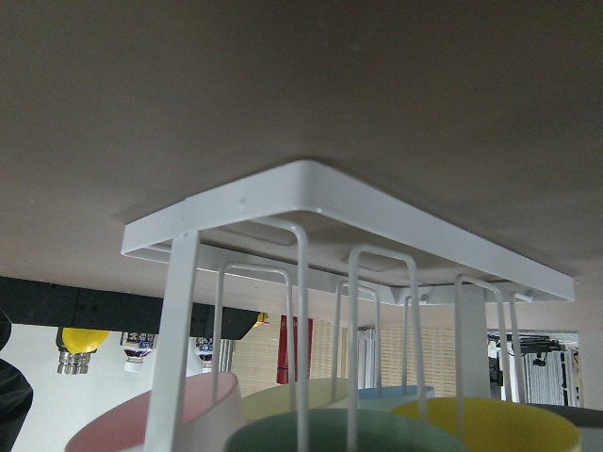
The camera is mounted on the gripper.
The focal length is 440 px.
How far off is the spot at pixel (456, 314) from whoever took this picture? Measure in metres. About 0.228 m from the camera.
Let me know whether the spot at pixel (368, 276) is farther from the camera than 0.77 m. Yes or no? no
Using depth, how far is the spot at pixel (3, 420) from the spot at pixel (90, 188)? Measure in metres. They're about 1.553 m apart.
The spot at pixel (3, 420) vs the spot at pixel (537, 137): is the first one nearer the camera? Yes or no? no
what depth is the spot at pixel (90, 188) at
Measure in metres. The spot at pixel (90, 188) sits about 0.161 m away.
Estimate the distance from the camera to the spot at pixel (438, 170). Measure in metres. Approximately 0.124 m.
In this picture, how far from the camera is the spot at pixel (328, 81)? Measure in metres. That's 0.086 m.
